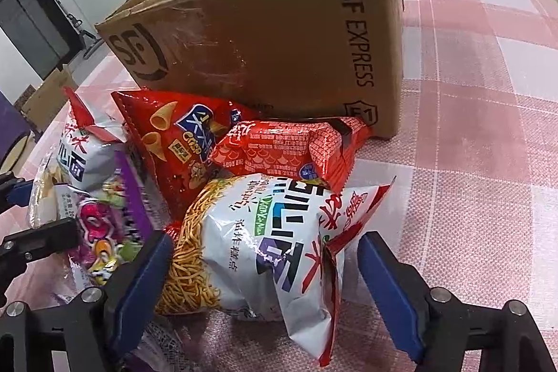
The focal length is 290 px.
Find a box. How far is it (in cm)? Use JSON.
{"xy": [282, 18], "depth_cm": 12.9}
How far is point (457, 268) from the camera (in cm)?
11.6
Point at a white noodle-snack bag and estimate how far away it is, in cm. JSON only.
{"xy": [261, 243], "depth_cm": 10.4}
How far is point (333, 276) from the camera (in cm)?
11.1
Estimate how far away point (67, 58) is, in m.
2.435
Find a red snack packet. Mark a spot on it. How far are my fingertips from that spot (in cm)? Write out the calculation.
Where the fingertips would meet: pixel (266, 242), depth ~ 12.9 cm
Red snack packet: pixel (316, 152), depth ~ 13.2 cm
Forward = object depth - fingertip depth = 13.2 - 12.9 = 0.3 cm
Right of the fingertips ~ 2.3 cm
Down from the fingertips ~ -4.1 cm
Distance = sqrt(forward**2 + right**2 + down**2) = sqrt(0.3**2 + 2.3**2 + (-4.1)**2) = 4.7 cm
